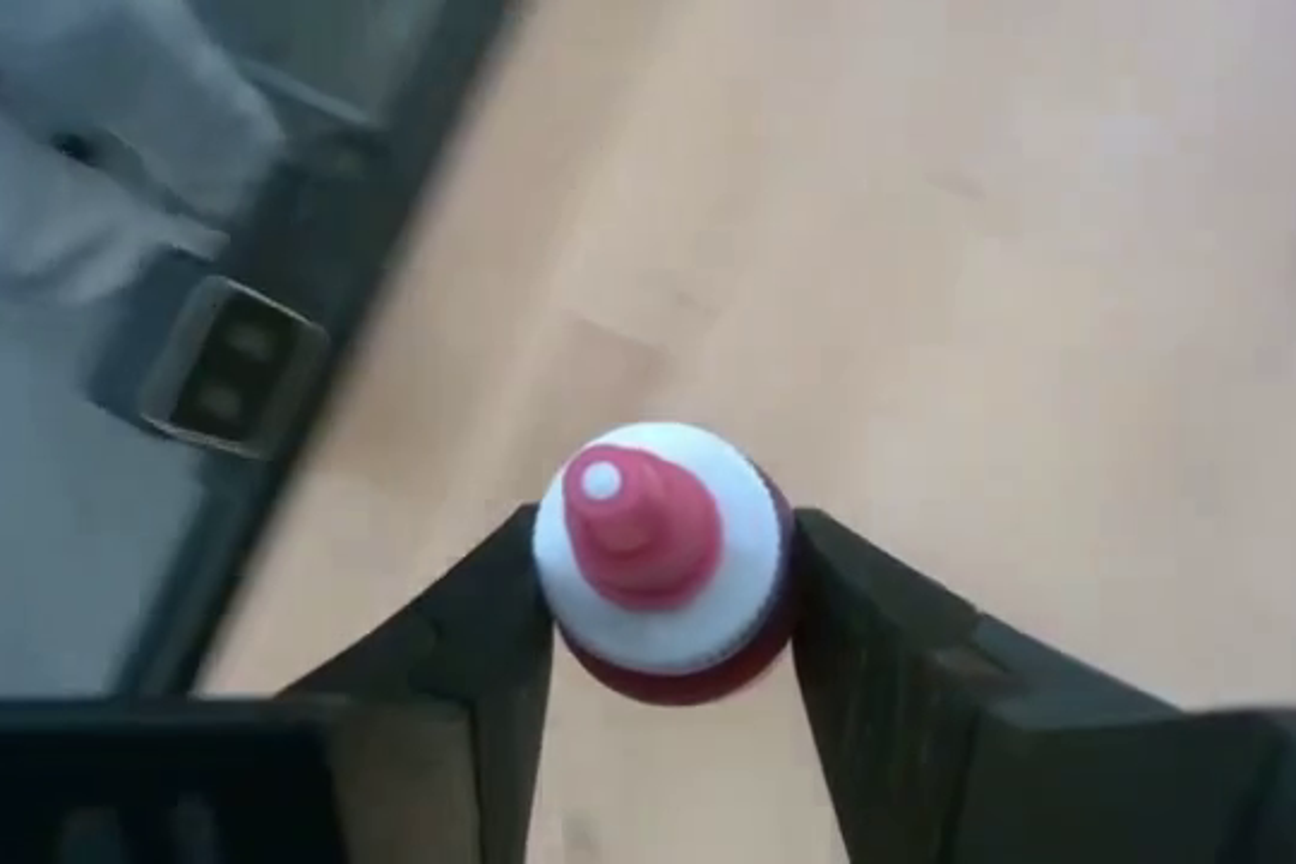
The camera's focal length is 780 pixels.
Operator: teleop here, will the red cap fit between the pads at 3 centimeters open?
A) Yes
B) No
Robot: A)
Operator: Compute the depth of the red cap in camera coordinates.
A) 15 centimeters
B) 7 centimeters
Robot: B)
